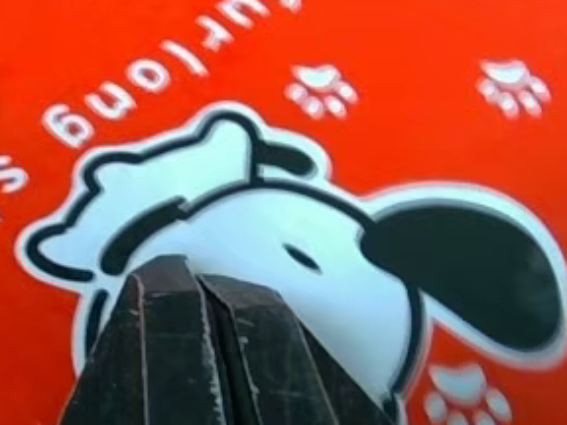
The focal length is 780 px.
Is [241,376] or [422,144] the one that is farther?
[422,144]

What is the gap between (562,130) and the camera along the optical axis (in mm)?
133

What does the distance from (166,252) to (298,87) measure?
0.038 m

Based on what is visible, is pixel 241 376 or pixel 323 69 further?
pixel 323 69

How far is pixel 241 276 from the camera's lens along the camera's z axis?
109 mm

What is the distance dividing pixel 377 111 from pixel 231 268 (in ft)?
0.126

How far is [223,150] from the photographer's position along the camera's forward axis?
0.399 ft

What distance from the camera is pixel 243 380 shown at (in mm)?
73

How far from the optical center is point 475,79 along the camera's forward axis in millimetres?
137

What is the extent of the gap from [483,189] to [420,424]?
0.040m

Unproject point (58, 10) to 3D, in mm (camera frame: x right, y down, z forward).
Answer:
(-39, -36, 134)

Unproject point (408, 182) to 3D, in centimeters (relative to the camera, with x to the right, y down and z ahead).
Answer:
(1.8, -0.4, 12.3)

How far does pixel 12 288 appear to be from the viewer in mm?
103

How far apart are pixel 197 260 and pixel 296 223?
1.6cm

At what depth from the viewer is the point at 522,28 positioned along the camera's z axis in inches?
5.75

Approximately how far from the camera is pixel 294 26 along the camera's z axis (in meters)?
0.139

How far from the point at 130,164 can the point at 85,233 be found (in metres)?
0.014

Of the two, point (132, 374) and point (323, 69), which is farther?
point (323, 69)

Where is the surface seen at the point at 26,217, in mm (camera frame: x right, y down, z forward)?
(-37, 1, 110)

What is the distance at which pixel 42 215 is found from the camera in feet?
0.362

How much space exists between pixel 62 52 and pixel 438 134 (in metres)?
0.063
